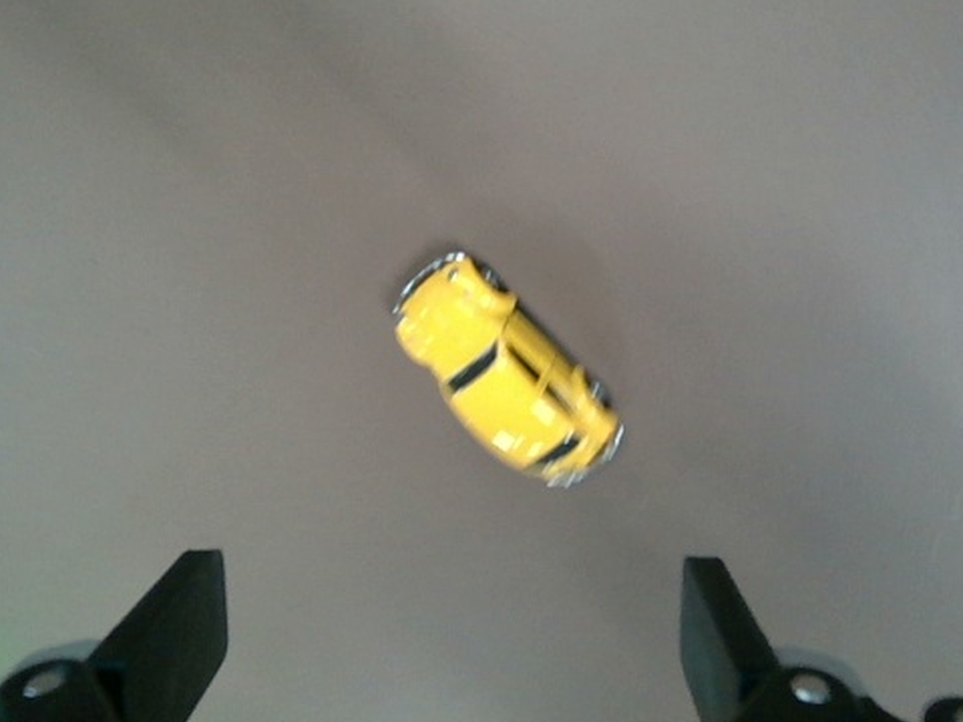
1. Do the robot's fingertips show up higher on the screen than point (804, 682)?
Yep
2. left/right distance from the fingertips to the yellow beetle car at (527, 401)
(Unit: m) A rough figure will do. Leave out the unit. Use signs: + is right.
0.02
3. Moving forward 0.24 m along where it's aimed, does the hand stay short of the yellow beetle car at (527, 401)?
Nope
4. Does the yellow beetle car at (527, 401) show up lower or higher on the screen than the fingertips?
Higher
